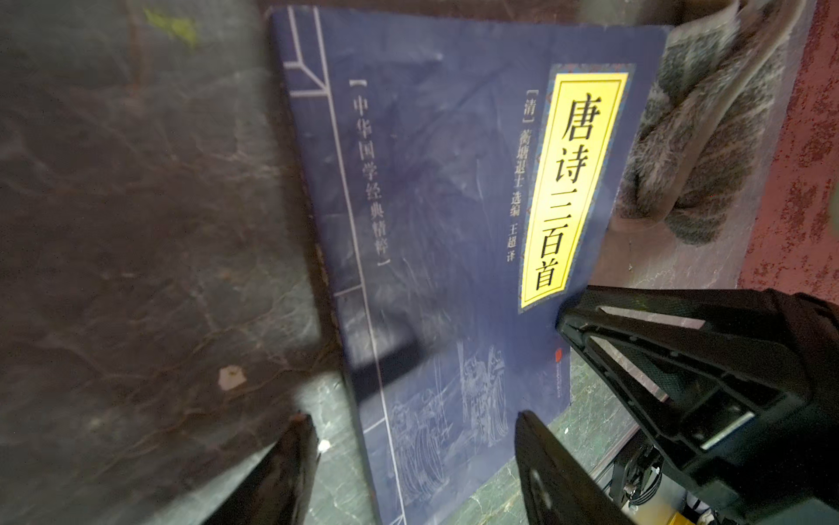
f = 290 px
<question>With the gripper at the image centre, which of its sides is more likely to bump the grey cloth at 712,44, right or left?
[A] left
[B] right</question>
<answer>B</answer>
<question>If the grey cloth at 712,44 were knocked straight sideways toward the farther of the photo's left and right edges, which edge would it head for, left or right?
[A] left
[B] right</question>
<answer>A</answer>
